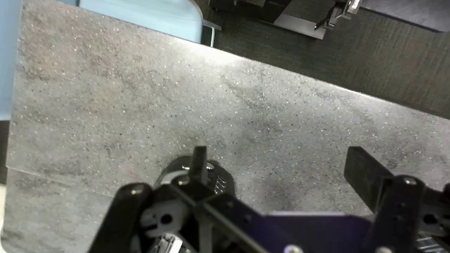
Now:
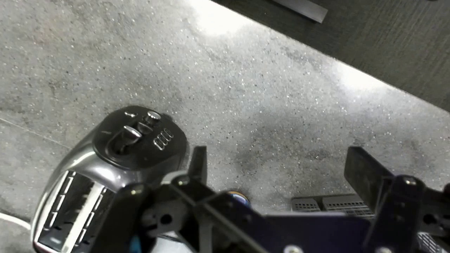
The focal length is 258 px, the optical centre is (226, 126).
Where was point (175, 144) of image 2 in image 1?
[228, 188]
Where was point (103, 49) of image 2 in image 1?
[152, 110]
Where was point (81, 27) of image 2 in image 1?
[131, 94]
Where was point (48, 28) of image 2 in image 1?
[101, 99]
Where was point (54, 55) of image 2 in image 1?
[108, 121]
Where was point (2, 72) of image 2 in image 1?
[62, 141]
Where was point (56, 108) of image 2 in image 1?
[112, 166]
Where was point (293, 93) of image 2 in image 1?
[326, 127]
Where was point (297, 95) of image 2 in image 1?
[330, 128]
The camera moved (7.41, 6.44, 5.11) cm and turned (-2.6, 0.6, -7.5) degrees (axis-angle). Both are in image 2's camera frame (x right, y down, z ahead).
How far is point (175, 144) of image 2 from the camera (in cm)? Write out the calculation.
In image 1: (228, 188)
Lens distortion: small
Corrected for the turn = (228, 188) rotated by (2.6, -0.6, 7.5) degrees = (218, 175)
Shift in x = 218 - 175 = 43 px
Pixels from centre = 218 - 226 = -8 px
Depth = (focal length * move right - pixels from centre * move ahead) / shift = (258 * 7.41 - (-8) * 5.11) / 43 = (1911.78 - (-40.88)) / 43 = 1952.66 / 43 = 45.4 cm
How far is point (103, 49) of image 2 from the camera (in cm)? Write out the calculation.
In image 1: (152, 110)
Lens distortion: small
Corrected for the turn = (152, 110) rotated by (2.6, -0.6, 7.5) degrees = (152, 88)
Shift in x = 152 - 103 = 49 px
Pixels from centre = 152 - 226 = -74 px
Depth = (focal length * move right - pixels from centre * move ahead) / shift = (258 * 7.41 - (-74) * 5.11) / 49 = (1911.78 - (-378.14)) / 49 = 2289.92 / 49 = 46.7 cm
